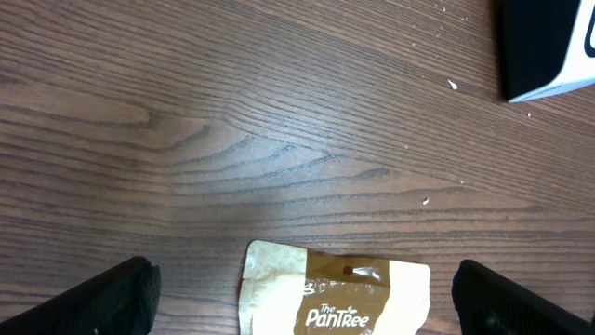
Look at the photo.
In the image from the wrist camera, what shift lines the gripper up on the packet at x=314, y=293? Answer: Right 1.2 cm, down 10.4 cm
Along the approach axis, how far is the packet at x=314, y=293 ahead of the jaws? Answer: Around 8.5 cm
